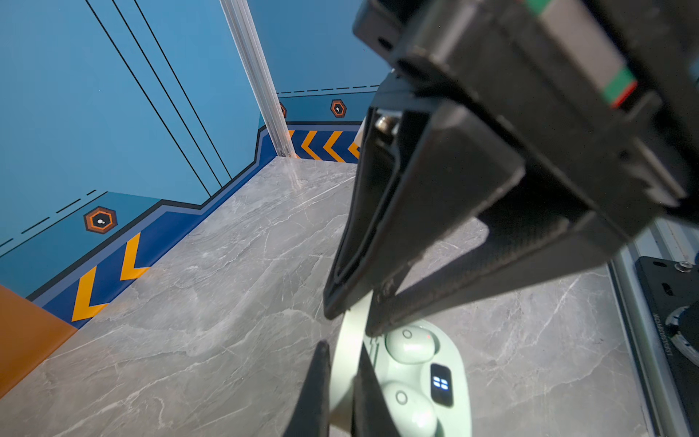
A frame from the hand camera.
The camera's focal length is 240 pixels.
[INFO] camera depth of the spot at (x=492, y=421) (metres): 0.232
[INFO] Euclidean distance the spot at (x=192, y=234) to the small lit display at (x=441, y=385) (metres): 0.577
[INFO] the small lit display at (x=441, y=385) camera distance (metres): 0.099
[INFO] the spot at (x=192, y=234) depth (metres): 0.541
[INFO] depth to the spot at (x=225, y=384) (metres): 0.302
